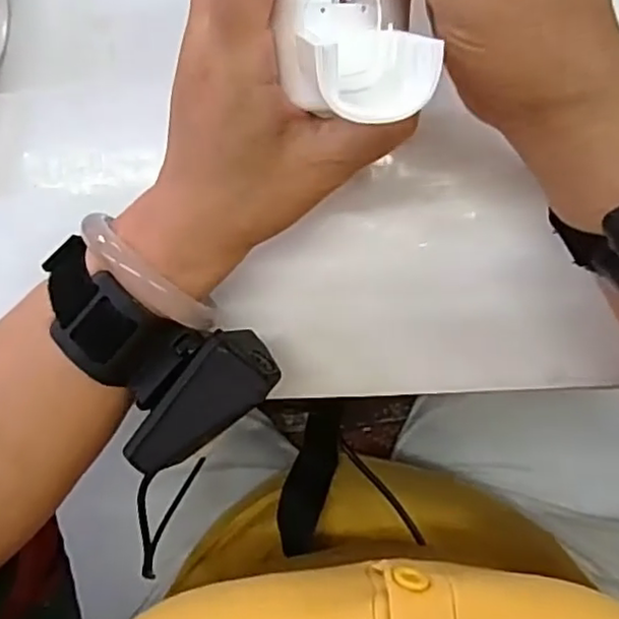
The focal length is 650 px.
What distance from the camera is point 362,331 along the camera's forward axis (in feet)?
1.041

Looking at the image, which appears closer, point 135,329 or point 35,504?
point 135,329

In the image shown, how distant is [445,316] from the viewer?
318 mm

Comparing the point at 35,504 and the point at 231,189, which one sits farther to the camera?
the point at 35,504

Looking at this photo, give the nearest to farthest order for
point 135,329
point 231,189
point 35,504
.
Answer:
point 231,189 < point 135,329 < point 35,504

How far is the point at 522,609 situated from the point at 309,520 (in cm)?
15.1

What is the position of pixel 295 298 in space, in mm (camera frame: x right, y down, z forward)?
(-8, -7, 313)

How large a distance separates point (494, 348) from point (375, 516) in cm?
13.9

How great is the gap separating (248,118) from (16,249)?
159mm

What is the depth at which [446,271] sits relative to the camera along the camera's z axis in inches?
12.47

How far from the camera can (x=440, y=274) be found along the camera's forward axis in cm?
31.7

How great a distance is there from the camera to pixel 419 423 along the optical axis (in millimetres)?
543

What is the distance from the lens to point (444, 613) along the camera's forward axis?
0.246 m

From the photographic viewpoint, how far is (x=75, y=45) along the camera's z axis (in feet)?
0.983

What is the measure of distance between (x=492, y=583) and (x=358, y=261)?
0.453 feet

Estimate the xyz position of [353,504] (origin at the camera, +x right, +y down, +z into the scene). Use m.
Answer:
(0.023, 0.111, 0.411)

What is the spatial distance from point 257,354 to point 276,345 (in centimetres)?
4.1

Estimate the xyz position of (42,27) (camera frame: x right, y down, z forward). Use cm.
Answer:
(-13.5, -14.2, 29.9)

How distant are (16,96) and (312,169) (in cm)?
17.2

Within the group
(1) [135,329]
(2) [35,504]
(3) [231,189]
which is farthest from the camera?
(2) [35,504]

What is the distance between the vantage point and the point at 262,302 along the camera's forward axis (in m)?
0.309

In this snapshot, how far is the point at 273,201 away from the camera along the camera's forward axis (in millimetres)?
235
